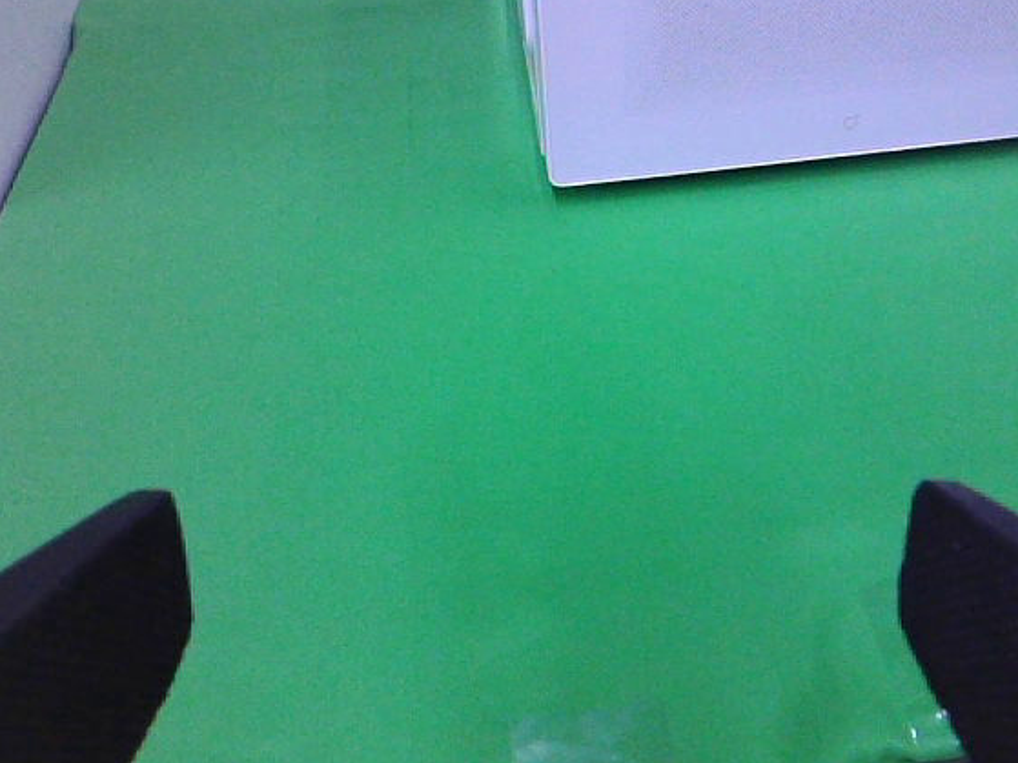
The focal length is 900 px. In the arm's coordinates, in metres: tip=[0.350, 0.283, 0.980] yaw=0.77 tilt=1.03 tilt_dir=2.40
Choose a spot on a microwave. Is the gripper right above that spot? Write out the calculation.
Microwave: at (825, 30)
Where the gripper would land: below the picture
Error right in the picture ≈ 0.139 m
Error up in the picture ≈ 0.380 m
Picture right, in the arm's axes = (cos(yaw), sin(yaw)) = (cos(0.77), sin(0.77)) = (0.718, 0.696)
Picture up, in the arm's axes = (-sin(yaw), cos(yaw)) = (-0.696, 0.718)
Move = error right × picture right + error up × picture up = 0.139 × (0.718, 0.696) + 0.380 × (-0.696, 0.718) = (-0.165, 0.370) m
Goal = tip + move = (0.350, 0.283) + (-0.165, 0.370) = (0.185, 0.653) m
Length of the move = √((-0.165)² + 0.370²) = 0.405 m
Lined up (within 0.02 m)? 0.405 ≥ 0.02, so no
